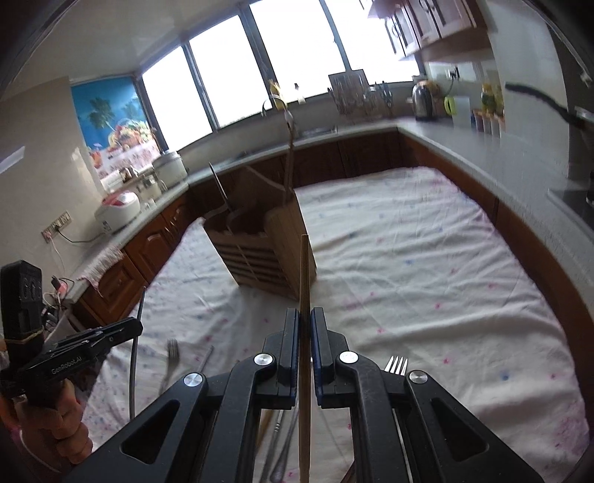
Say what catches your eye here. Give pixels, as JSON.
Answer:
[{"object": "wooden chopstick", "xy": [304, 267]}]

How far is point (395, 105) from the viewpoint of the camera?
4.247 feet

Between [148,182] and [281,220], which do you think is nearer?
[281,220]

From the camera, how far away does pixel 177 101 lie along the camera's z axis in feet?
5.503

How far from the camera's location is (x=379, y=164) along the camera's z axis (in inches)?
48.09

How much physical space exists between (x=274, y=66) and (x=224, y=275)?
1929 mm

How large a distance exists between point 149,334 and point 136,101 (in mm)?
2538

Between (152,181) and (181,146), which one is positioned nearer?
(152,181)

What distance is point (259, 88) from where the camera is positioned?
1602 millimetres

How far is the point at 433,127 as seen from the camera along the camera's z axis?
2.776 ft

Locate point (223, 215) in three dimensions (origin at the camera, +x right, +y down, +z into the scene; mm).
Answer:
(-132, -65, 364)

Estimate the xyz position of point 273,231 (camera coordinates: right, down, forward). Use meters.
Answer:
(-0.034, -0.028, 0.273)

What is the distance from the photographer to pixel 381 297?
29.2cm

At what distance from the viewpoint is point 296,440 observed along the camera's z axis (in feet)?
0.571

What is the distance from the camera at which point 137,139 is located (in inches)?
63.34

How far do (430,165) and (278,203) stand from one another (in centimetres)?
73.9

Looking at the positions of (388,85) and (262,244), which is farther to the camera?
(388,85)

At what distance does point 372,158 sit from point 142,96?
2.434 metres
